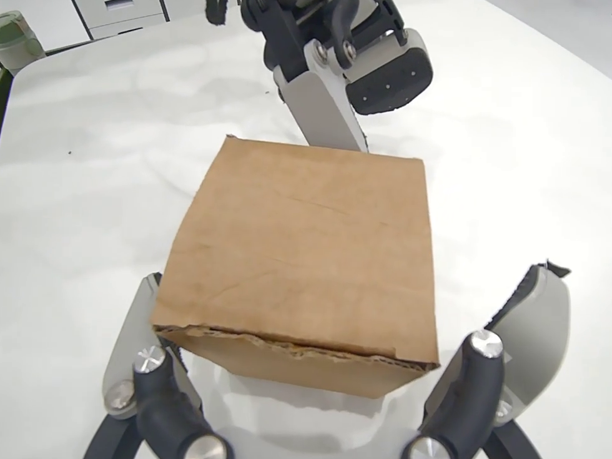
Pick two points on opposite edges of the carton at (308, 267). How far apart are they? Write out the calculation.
Real size ≈ 7.9 cm
Edges: (171, 250), (434, 283)
Size in pixels = sqrt((434 - 171)^2 + (283 - 250)^2) = 265 px
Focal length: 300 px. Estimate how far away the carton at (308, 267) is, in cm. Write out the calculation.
Depth = focal length * real size / size in pixels = 300 * 7.9 / 265 = 8.9 cm
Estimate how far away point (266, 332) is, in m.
0.081
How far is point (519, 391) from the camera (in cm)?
7.2
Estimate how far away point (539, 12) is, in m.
1.944
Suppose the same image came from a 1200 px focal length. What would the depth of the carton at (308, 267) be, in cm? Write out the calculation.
Depth = focal length * real size / size in pixels = 1200 * 7.9 / 265 = 35.8 cm
